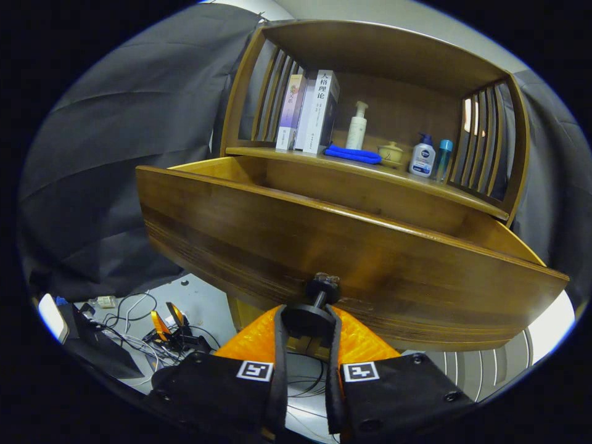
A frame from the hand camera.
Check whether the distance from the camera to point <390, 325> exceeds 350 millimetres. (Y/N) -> N.
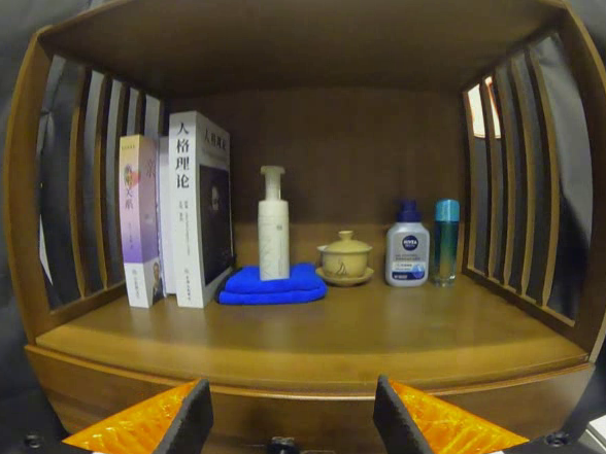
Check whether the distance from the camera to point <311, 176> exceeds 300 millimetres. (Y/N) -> Y.
